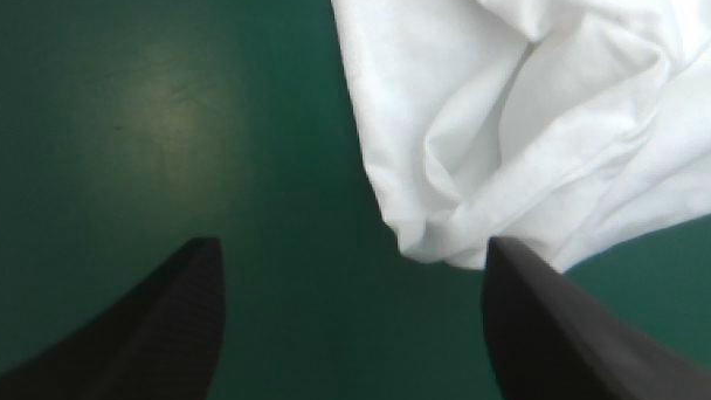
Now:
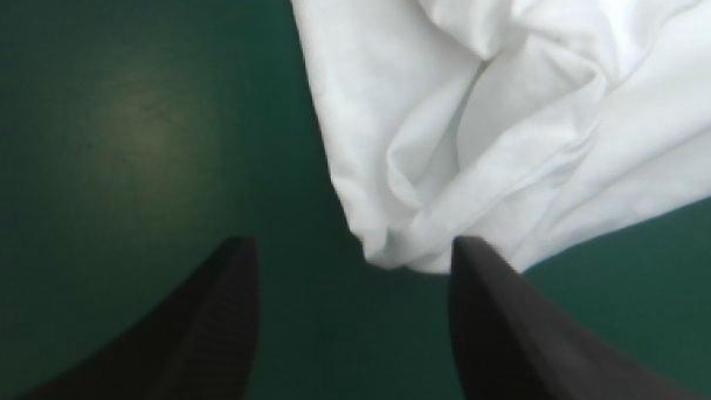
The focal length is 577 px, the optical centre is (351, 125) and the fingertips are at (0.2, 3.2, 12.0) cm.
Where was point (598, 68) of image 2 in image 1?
[661, 50]
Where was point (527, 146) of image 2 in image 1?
[581, 135]
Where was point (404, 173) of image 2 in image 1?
[441, 162]
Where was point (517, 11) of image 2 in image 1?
out of view
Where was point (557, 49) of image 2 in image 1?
[616, 30]
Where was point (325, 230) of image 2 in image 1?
[357, 221]
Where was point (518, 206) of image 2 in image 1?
[567, 200]
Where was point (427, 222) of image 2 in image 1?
[469, 215]
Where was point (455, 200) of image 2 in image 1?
[501, 191]
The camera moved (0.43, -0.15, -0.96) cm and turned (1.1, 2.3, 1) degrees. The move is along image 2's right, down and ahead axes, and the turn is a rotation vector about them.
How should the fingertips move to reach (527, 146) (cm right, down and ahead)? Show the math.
Same point in image 1: (581, 135)
Lens distortion: small
Without the rotation = (581, 135) rotated by (-1.1, -2.3, -1) degrees = (555, 142)
Shift in x = 555 - 527 = 28 px
Pixels from centre = 555 - 351 = 204 px
Depth = (focal length × move right - pixels from centre × move ahead) / shift = (577 × 0.43 - 204 × (-0.96)) / 28 = (248.11 - (-195.84)) / 28 = 443.95 / 28 = 15.9 cm
Right of the camera = (x - centre x) × depth / focal length = (527 - 351) × 15.9 / 577 = 4.8 cm
Down from the camera = (y - centre y) × depth / focal length = (146 - 125) × 15.9 / 577 = 0.6 cm
From the fingertips = (right, down, depth) - fingertips = (4.8, 0.6, 15.9) - (0.2, 3.2, 12.0) = (4.6, -2.6, 3.9) cm
Is that point where the fingertips would close? no
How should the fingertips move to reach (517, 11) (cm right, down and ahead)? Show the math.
Same point in image 1: out of view, so can't triangulate
Depth by eye ≈ 18.1 cm
Right of the camera = (x - centre x) × depth / focal length = (517 - 351) × 18.1 / 577 = 5.2 cm
Down from the camera = (y - centre y) × depth / focal length = (11 - 125) × 18.1 / 577 = -3.6 cm
From the fingertips = (right, down, depth) - fingertips = (5.2, -3.6, 18.1) - (0.2, 3.2, 12.0) = (5.0, -6.8, 6.1) cm
Is that point where the fingertips would close? no
